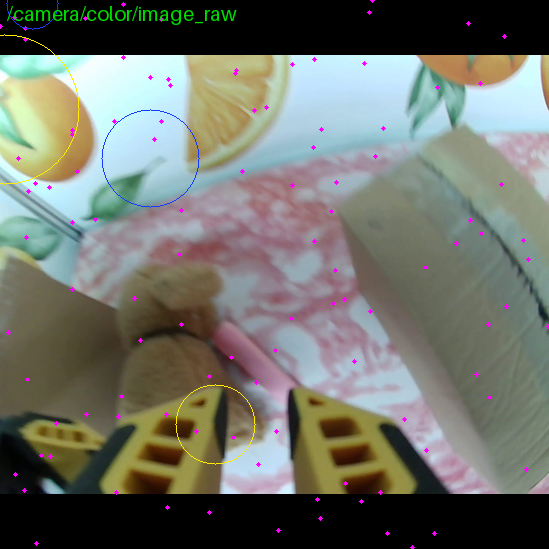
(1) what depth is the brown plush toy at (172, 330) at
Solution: 26.9 centimetres, roughly.
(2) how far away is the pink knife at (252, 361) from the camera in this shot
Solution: Its depth is about 31.3 centimetres.
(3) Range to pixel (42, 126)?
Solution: 33.2 centimetres or so.
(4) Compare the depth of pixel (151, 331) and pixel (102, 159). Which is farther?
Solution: Probably pixel (102, 159).
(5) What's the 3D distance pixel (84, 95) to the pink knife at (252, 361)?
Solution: Around 43.7 centimetres, point to point.
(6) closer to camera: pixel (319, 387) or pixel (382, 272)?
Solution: I'd say pixel (382, 272).
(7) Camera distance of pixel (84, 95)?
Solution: It's about 30.2 centimetres away.
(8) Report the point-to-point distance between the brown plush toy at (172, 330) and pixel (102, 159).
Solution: My estimate is 35.4 centimetres.
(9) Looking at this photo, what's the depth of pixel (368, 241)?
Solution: Looks like 14.5 centimetres.
